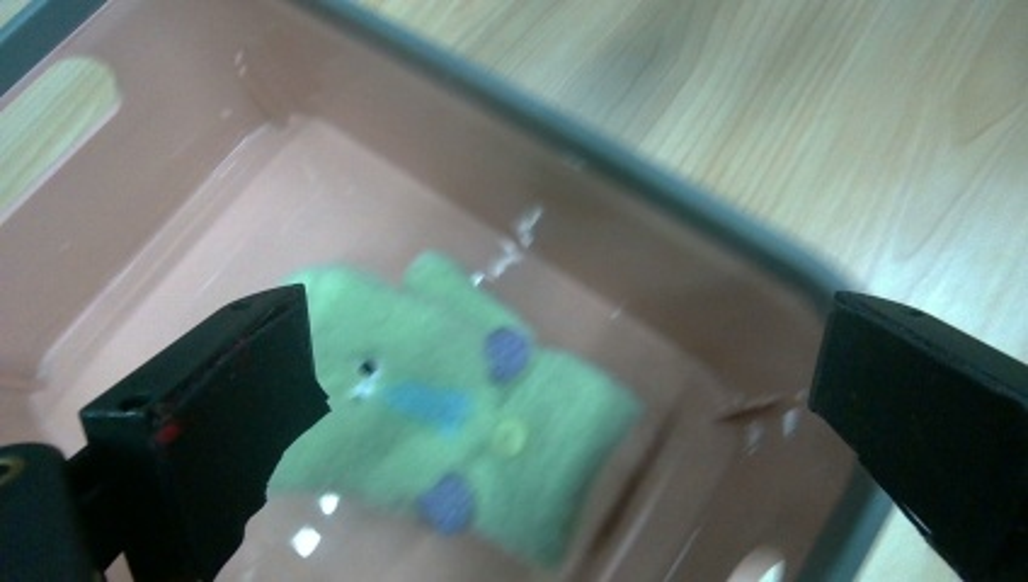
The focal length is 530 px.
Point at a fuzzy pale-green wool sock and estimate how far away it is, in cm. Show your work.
Pixel: (466, 440)
Edge pixels: (419, 518), (481, 291)
Size in pixels = √((481 - 419)² + (518 - 291)²) = 235 px
True size ≈ 7.1 cm
Distance = focal length × true size / size in pixels = 530 × 7.1 / 235 = 16.0 cm
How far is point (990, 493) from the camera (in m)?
0.06
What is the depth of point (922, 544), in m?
0.17
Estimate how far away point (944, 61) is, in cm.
21.9
